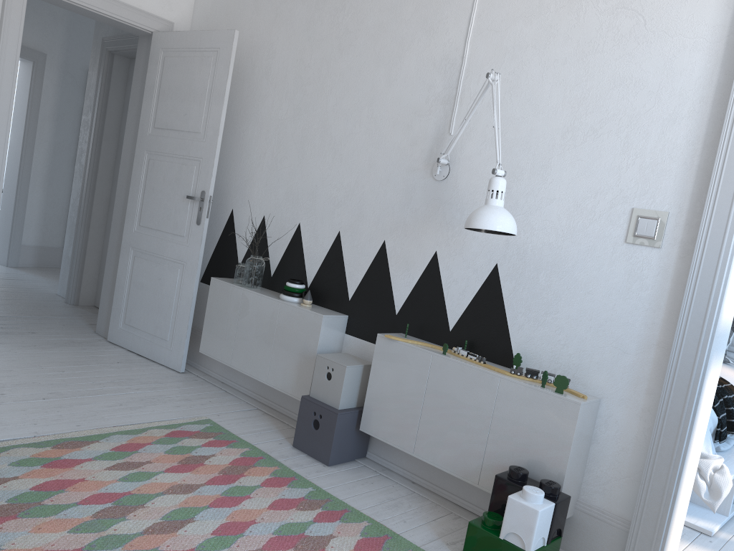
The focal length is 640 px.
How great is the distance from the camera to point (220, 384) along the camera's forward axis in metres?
3.78

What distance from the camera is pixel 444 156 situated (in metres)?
2.89

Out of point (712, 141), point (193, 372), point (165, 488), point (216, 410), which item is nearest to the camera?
point (712, 141)

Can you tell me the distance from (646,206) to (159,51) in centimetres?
317

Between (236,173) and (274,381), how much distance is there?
1374mm

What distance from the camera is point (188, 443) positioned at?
280 cm

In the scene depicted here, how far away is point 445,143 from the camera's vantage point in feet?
9.48

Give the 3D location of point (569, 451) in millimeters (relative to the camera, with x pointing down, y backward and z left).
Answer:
(604, -2247, -716)

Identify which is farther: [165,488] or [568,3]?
[568,3]

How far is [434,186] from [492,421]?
1.09 m

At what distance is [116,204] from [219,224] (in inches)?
35.1

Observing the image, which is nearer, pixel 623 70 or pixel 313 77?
pixel 623 70

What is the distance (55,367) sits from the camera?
11.6 feet

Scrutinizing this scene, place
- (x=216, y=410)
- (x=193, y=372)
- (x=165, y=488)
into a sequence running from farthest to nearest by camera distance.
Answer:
(x=193, y=372), (x=216, y=410), (x=165, y=488)

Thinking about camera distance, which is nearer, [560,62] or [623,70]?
[623,70]

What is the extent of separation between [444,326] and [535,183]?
0.74 m

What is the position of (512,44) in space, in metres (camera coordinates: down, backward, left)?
(-1.00, -2.68, -0.62)

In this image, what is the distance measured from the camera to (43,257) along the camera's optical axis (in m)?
6.81

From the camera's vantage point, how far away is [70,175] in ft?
22.7

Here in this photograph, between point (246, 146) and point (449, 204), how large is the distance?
1.57 metres

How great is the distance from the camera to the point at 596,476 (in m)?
2.35

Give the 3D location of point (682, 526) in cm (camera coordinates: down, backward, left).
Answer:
(89, -230, -114)

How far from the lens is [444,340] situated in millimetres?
2836
